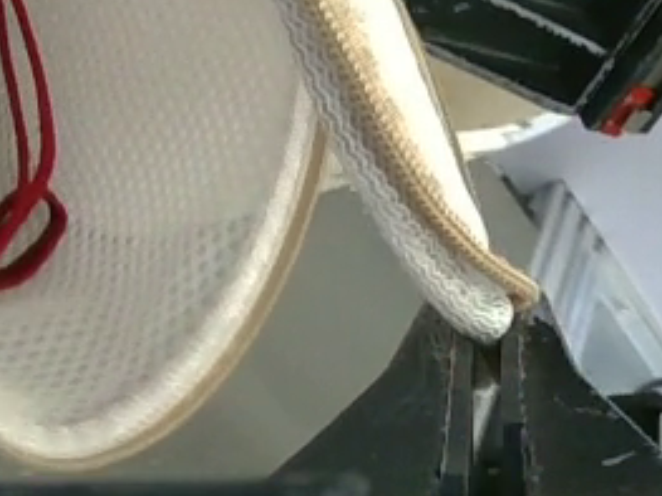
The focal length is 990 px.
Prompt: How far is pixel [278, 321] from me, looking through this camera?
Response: It's 59.1 centimetres away.

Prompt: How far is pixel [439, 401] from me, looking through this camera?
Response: It's 9.7 centimetres away.

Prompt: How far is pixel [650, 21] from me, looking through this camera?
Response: It's 25.9 centimetres away.

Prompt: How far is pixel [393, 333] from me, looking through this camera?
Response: It's 66.3 centimetres away.

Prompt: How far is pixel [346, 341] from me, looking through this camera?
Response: It's 62.9 centimetres away.

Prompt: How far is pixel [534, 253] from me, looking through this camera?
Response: It's 82.8 centimetres away.

